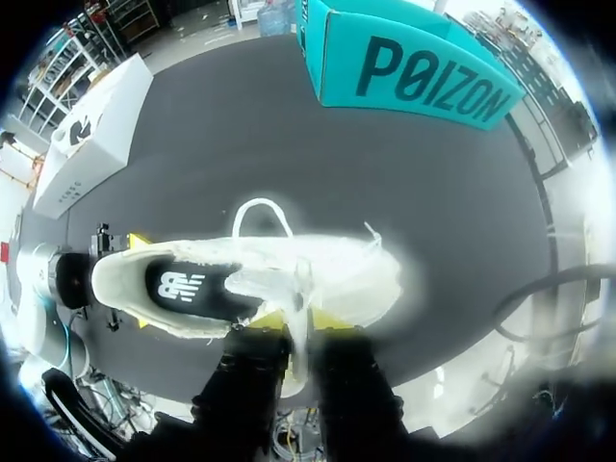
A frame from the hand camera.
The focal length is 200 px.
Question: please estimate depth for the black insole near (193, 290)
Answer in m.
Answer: It's roughly 0.179 meters from the lens.

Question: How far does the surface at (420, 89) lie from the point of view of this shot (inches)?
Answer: About 8.1 inches from the camera.

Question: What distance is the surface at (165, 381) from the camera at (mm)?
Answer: That's 189 millimeters.

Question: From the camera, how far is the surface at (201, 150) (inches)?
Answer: Roughly 9.7 inches.

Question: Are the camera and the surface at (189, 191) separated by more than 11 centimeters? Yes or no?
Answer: yes

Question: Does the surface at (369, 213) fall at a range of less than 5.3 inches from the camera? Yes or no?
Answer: no

